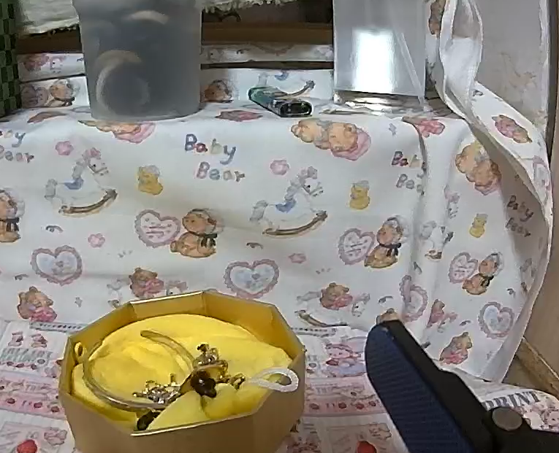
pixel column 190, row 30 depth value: 26.0 cm.
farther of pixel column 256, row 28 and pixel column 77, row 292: Pixel column 256, row 28.
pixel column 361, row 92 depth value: 32.0 cm.
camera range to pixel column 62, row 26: 29.7 cm.
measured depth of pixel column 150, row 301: 26.4 cm.
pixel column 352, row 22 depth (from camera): 29.8 cm.
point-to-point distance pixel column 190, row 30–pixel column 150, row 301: 17.3 cm.
